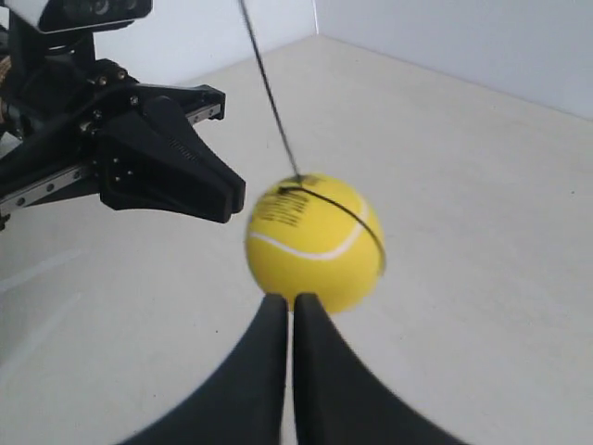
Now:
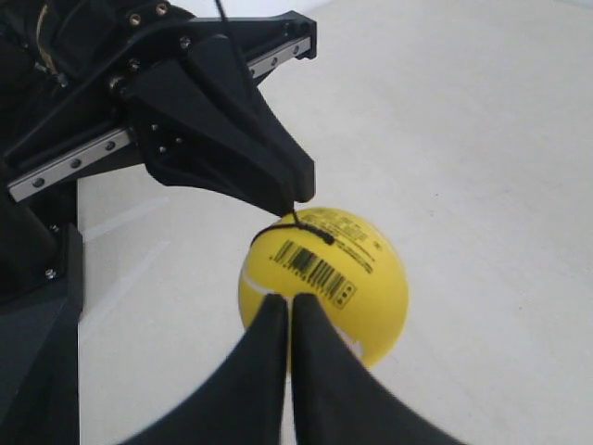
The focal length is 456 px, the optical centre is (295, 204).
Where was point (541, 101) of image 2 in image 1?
[420, 161]
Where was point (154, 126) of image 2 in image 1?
moved
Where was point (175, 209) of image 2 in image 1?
[89, 261]
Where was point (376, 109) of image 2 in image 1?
[285, 165]
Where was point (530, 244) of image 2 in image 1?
[410, 283]
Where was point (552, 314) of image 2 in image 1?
[427, 342]
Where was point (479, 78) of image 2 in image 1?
[371, 140]
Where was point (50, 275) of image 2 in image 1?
out of view
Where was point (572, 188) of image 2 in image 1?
[443, 235]
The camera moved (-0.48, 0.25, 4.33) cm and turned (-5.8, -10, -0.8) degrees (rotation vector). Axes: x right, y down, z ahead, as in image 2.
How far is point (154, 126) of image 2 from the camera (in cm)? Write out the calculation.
Match in image 1: it moved, so can't triangulate
Depth by eye ≈ 18.3 cm
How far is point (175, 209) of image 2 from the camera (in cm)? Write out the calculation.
Match in image 1: (89, 261)
Lens distortion: small
With the camera's turn undone = (89, 261) rotated by (5.8, 10, 0.8) degrees = (179, 210)
Disparity in x = 179 − 175 = 4 px, too small to triangulate
Depth by eye ≈ 50.5 cm
